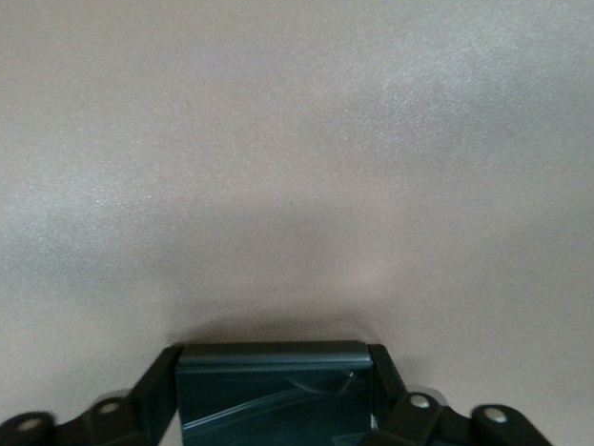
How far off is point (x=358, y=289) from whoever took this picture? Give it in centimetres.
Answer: 14.4
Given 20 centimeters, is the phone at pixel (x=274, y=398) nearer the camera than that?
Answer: Yep
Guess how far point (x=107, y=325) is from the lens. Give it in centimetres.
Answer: 14.9
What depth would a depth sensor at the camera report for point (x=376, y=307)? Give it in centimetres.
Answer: 14.5
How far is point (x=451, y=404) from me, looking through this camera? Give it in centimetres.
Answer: 15.0
